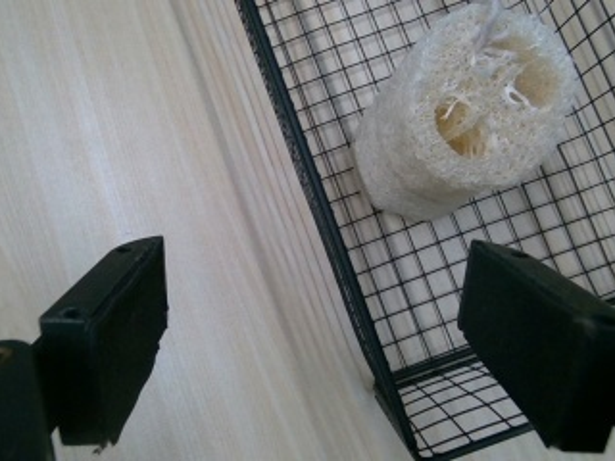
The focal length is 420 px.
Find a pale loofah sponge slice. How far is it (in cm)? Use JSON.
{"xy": [464, 120], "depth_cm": 14.1}
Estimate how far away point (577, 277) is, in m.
0.21
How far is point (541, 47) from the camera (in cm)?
13.7
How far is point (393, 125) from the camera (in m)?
0.15
